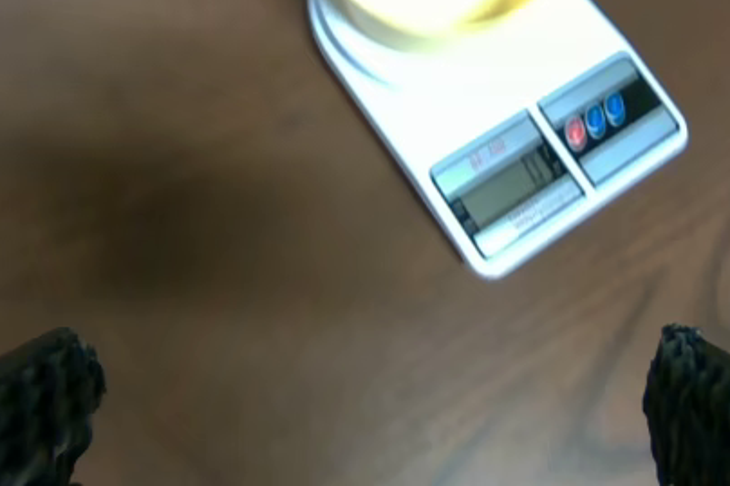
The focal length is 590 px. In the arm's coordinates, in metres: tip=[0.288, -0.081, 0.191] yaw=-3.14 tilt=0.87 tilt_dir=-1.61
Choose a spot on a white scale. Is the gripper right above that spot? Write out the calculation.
White scale: at (524, 116)
Where the gripper would land: (351, 399)
Error right in the picture ≈ 0.088 m
Error up in the picture ≈ 0.141 m
Picture right, in the arm's axes = (cos(yaw), sin(yaw)) = (cos(-3.14), sin(-3.14)) = (-1.000, -0.002)
Picture up, in the arm's axes = (-sin(yaw), cos(yaw)) = (0.002, -1.000)
Move = error right · picture right + error up · picture up = 0.088 · (-1.000, -0.002) + 0.141 · (0.002, -1.000) = (-0.088, -0.141) m
New position = tip + move = (0.288, -0.081) + (-0.088, -0.141) = (0.200, -0.222) m
Distance to move = √((-0.088)² + (-0.141)²) = 0.166 m
Lined up (within 0.02 m)? 0.166 ≥ 0.02, so no
